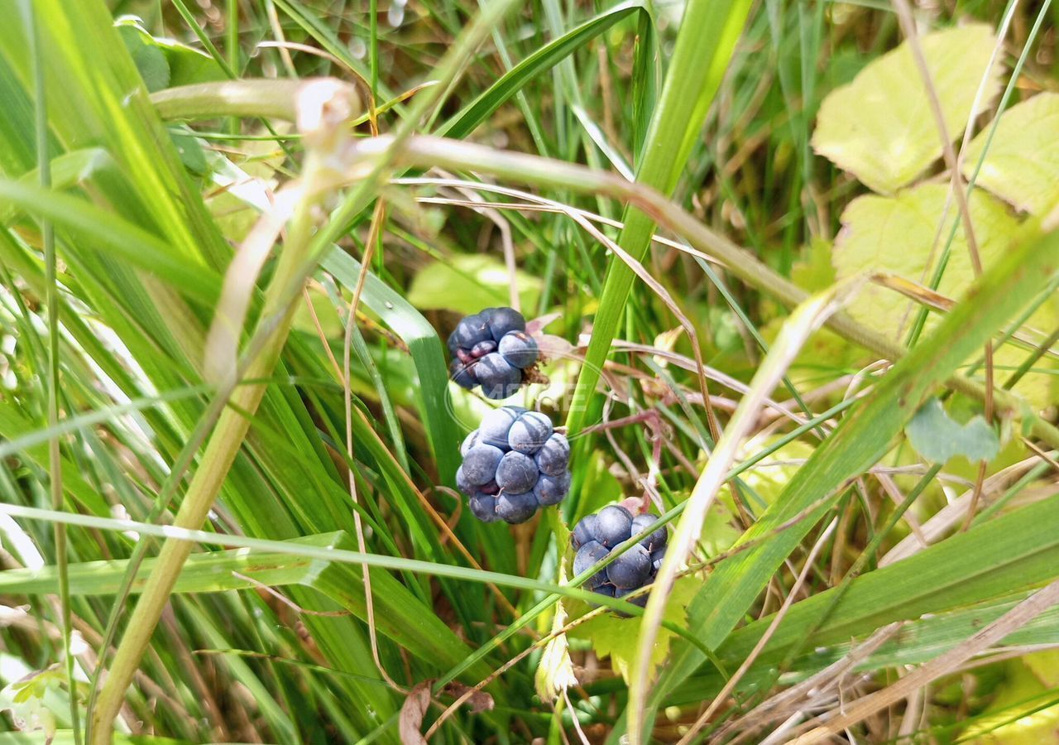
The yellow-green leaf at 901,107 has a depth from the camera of twenty-one centimetres.
